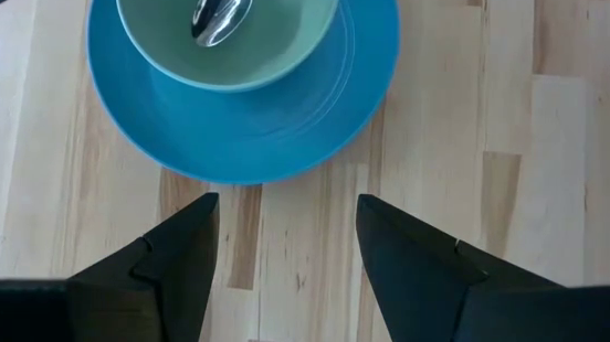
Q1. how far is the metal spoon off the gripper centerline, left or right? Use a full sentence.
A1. Lining my fingers up with the metal spoon takes a sideways move of 1.6in left.

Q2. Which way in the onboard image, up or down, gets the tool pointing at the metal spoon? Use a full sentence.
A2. To point right at the metal spoon, the image-frame shift for the gripper is up.

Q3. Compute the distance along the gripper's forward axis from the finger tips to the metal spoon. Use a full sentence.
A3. The fingertips would draw level with the metal spoon after a forward move of 8.0in.

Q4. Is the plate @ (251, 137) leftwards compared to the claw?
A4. yep

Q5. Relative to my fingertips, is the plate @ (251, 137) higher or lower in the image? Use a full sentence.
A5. The plate @ (251, 137) is higher in the image.

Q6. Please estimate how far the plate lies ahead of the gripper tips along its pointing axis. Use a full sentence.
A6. Looking down the gripper's axis, the fingertips are behind the plate by 7.4in.

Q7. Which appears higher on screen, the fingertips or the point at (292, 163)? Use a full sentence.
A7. In the picture, the point at (292, 163) appears higher than the fingertips.

